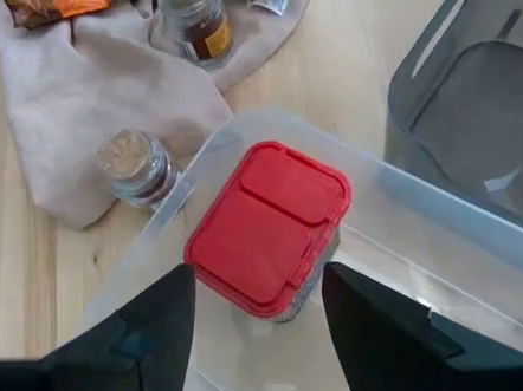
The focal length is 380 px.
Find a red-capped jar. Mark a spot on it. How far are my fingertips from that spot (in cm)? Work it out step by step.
Where the fingertips would meet: at (261, 277), depth ≈ 10.9 cm
Red-capped jar: at (263, 242), depth ≈ 14.9 cm
Ahead = object depth - fingertip depth = 14.9 - 10.9 = 4.0 cm
Right of the fingertips ≈ 0.5 cm
Down from the fingertips ≈ -0.7 cm
Distance = sqrt(ahead^2 + right^2 + down^2) = sqrt(4.0^2 + 0.5^2 + (-0.7)^2) = 4.1 cm
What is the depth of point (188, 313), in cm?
8.9
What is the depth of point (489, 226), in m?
0.209
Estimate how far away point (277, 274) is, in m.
0.144
